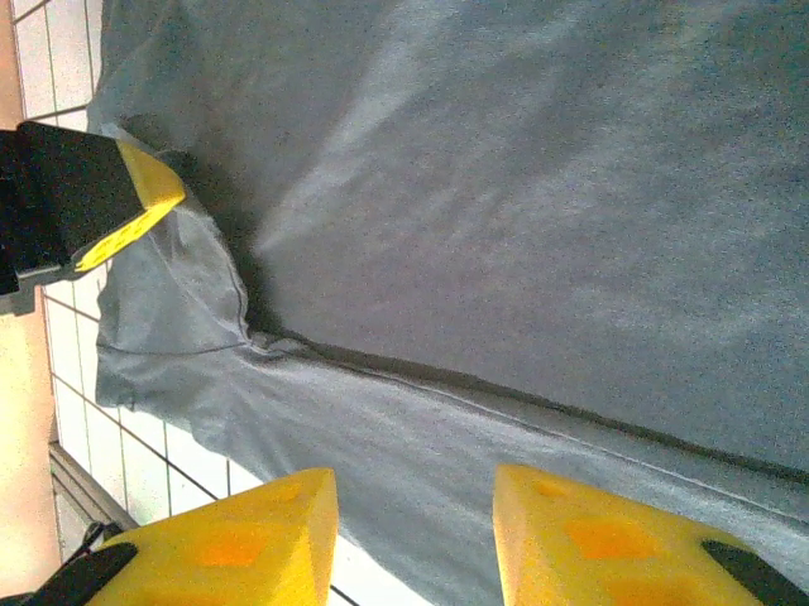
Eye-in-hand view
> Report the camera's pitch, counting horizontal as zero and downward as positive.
around 49 degrees
